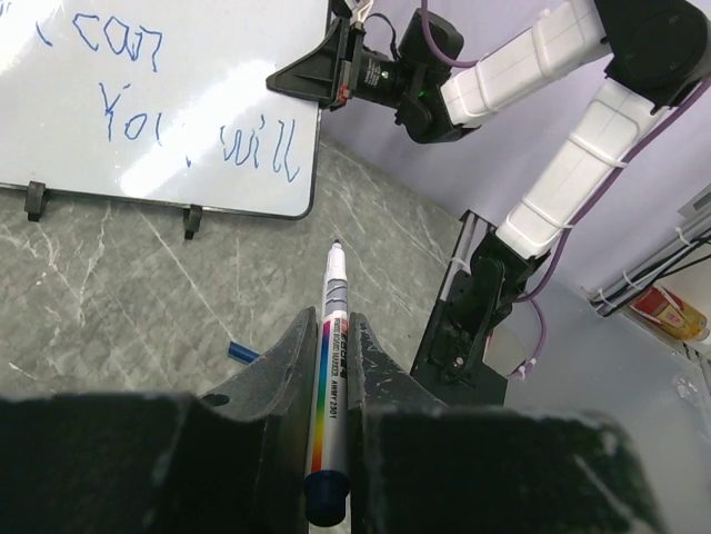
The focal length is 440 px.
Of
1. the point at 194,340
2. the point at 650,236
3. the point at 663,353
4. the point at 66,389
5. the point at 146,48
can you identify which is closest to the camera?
the point at 66,389

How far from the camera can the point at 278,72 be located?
0.51 m

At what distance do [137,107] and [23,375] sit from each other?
293 millimetres

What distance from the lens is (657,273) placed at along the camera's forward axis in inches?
28.19

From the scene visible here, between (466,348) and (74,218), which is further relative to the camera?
(466,348)

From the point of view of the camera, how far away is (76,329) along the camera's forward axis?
38.5 cm

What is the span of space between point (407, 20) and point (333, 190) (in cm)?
29.1

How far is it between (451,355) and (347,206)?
0.28 metres

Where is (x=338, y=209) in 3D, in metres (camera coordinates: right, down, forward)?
(-0.024, -0.091, 0.660)

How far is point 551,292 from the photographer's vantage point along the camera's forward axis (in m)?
0.77

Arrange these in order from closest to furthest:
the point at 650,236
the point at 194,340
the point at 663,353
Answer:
the point at 194,340 < the point at 650,236 < the point at 663,353

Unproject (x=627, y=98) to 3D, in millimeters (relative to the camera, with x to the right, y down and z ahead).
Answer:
(242, -152, 381)

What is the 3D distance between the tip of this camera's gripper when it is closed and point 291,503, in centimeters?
8.2

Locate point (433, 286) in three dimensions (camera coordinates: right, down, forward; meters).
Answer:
(0.117, 0.024, 0.640)

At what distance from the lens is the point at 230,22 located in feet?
1.70

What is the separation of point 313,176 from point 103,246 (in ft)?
0.82

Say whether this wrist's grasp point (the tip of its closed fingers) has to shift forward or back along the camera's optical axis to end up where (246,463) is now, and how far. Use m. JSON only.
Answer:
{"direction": "back", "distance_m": 0.099}

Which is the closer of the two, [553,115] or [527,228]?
[527,228]

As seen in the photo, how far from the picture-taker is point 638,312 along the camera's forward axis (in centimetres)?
84.7

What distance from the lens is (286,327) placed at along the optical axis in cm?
48.3

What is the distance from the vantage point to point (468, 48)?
670mm

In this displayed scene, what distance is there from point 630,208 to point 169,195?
28.06 inches

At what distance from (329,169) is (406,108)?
215mm

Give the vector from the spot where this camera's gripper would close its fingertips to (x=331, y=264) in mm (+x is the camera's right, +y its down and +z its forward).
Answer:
(-3, -20, 32)

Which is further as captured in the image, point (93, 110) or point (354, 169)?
point (354, 169)

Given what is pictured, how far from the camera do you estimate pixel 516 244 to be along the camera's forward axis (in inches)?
19.36

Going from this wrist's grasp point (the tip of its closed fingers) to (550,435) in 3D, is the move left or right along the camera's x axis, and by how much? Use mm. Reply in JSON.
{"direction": "right", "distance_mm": 21}
